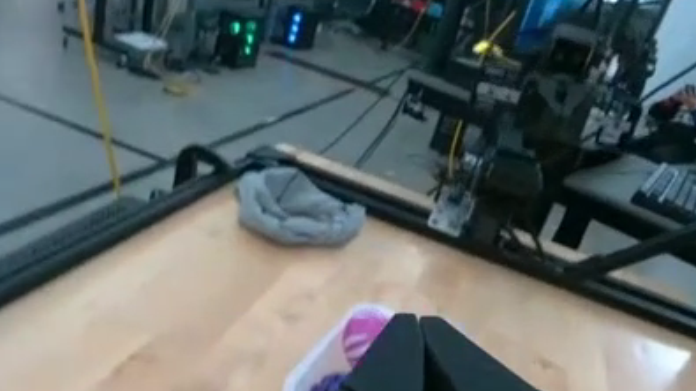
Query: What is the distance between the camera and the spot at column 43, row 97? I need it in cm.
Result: 320.2 centimeters.
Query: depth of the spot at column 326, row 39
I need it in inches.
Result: 224.2 inches.
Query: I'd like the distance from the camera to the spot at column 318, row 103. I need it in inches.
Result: 189.7 inches.
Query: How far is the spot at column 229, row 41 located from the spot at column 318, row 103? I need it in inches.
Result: 36.1 inches.
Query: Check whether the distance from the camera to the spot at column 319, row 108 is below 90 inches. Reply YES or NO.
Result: NO.
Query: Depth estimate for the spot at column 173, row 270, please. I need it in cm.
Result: 58.4 centimeters.
